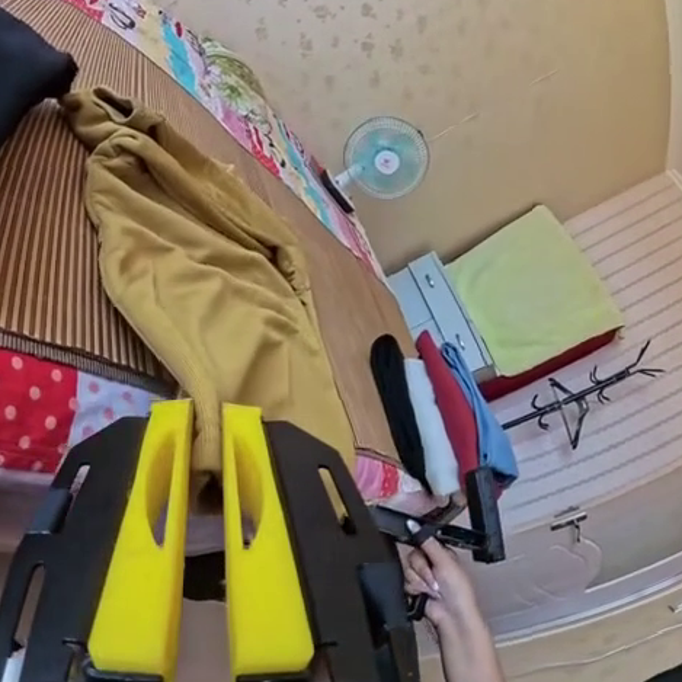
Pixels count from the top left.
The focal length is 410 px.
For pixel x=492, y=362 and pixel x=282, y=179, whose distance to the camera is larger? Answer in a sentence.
Pixel x=492, y=362 lies farther out.
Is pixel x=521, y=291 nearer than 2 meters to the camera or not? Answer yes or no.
no
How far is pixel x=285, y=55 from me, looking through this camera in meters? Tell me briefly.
1.66 meters or so.
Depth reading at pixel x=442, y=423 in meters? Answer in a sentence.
The camera is 1.02 meters from pixel x=442, y=423.
